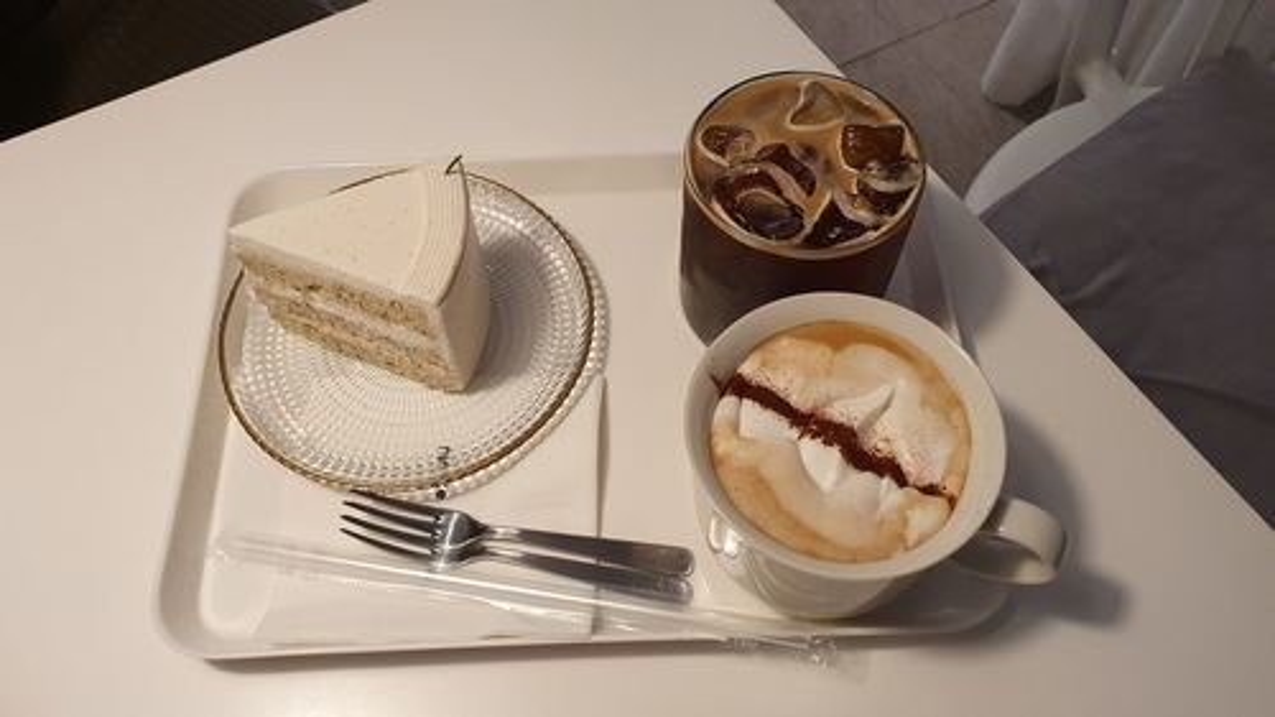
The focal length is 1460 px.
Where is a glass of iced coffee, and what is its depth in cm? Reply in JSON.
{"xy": [794, 195], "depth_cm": 55.3}
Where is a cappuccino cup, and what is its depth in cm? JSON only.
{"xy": [852, 460], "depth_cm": 50.6}
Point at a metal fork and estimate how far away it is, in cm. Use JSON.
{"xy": [541, 562], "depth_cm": 55.1}
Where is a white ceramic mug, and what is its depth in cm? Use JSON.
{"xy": [868, 585], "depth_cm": 49.0}
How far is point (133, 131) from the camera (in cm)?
69.3
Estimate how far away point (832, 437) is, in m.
0.510
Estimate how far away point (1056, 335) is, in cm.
61.2
